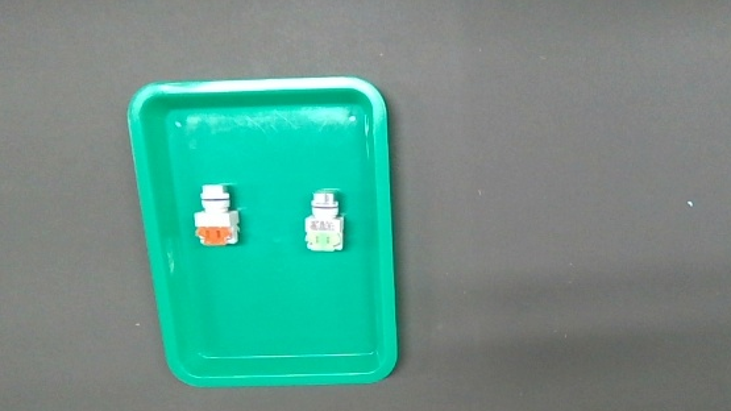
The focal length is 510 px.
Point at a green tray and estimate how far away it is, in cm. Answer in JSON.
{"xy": [261, 311], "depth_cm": 59.2}
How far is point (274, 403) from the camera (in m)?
0.62
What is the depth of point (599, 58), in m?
0.53
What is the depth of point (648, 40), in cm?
52.2
